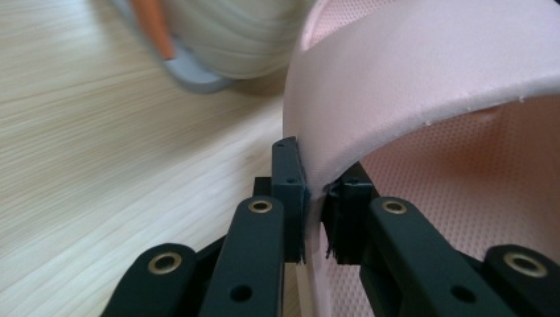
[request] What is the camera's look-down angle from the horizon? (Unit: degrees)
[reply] 58 deg
